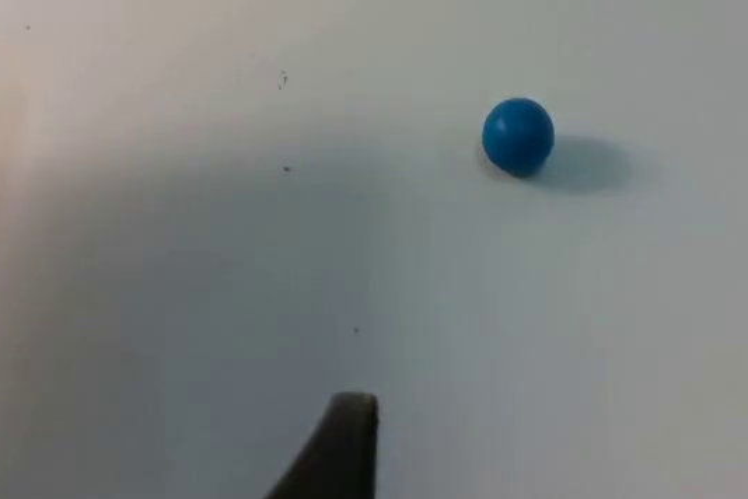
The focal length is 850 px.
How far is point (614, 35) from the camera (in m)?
0.587
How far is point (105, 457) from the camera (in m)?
0.428
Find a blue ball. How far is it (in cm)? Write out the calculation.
Pixel: (518, 131)
Edge pixels: (499, 166), (537, 104)
Size in pixels = √((537 - 499)² + (166 - 104)²) = 73 px
True size ≈ 4.2 cm
Distance = focal length · true size / size in pixels = 850 · 4.2 / 73 = 48.9 cm
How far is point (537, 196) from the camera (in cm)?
51.1
